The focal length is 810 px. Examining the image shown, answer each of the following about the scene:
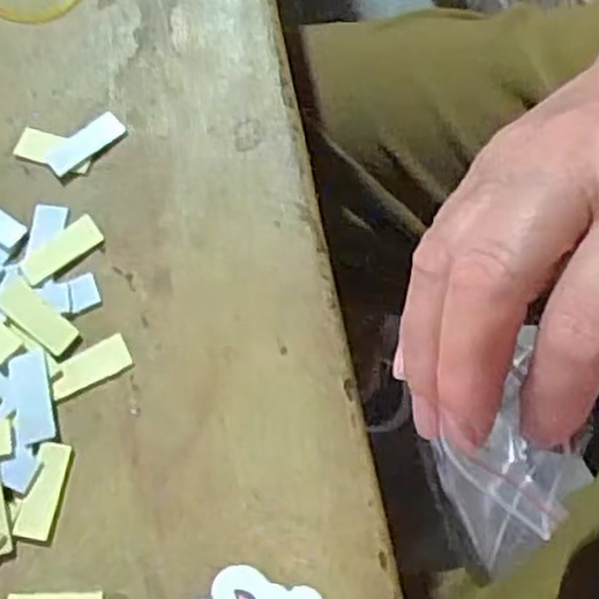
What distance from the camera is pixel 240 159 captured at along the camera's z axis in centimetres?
28.0

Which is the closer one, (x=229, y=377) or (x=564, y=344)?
(x=564, y=344)

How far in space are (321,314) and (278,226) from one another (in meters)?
0.034

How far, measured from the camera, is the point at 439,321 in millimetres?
212

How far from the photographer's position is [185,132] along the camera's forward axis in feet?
0.937

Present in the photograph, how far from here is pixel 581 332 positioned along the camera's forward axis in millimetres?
194

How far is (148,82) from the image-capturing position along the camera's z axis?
292 mm

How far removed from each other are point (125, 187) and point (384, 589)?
0.155 metres

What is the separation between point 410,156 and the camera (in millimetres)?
412

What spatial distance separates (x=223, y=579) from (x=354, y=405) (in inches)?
2.51

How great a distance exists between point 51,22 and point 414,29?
0.199 metres

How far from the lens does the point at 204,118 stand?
0.942 ft

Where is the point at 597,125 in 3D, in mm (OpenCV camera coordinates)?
(77, -45, 206)

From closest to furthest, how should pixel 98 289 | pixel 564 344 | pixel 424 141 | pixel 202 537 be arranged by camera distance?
pixel 564 344
pixel 202 537
pixel 98 289
pixel 424 141

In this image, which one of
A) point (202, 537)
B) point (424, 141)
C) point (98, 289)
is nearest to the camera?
point (202, 537)

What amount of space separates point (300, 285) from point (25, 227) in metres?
0.097

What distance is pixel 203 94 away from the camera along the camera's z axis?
0.950ft

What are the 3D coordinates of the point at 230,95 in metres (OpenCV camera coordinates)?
(-0.025, -0.073, 0.289)

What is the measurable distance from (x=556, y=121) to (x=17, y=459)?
0.187 meters

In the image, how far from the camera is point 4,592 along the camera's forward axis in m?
0.250

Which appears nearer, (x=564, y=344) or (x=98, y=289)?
(x=564, y=344)

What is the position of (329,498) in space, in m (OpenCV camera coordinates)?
(0.009, 0.059, 0.246)
